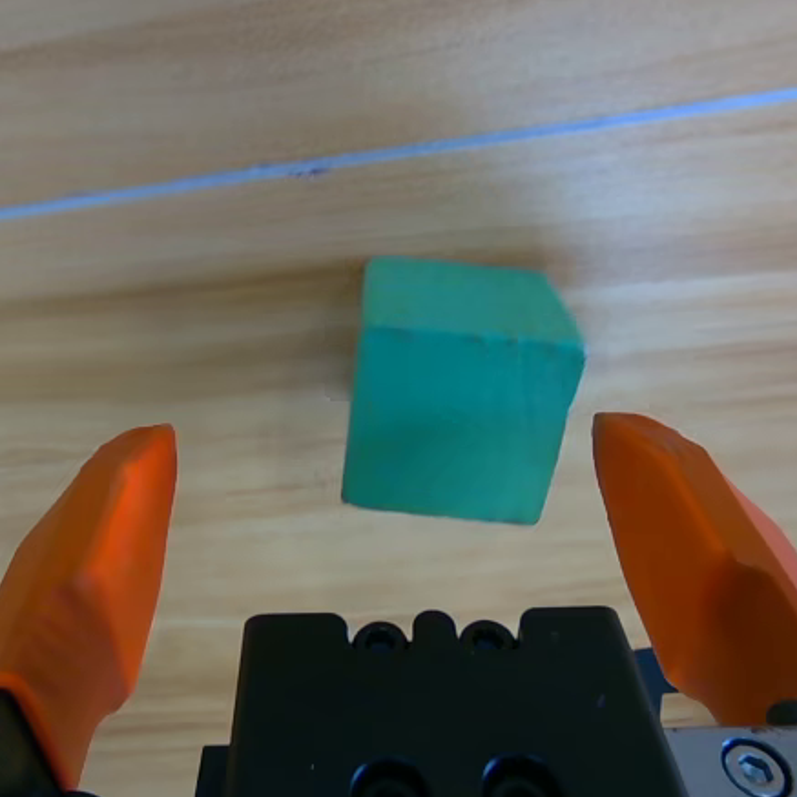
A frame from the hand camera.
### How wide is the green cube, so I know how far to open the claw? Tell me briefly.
Approximately 4.0 cm.

